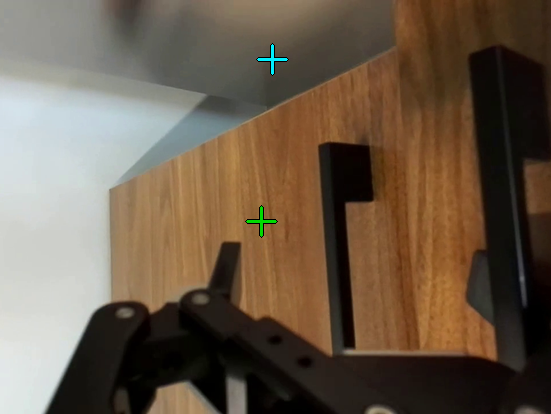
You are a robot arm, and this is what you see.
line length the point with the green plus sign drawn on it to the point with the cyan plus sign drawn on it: 34.1 centimetres
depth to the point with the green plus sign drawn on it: 34.1 centimetres
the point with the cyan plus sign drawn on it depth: 60.0 centimetres
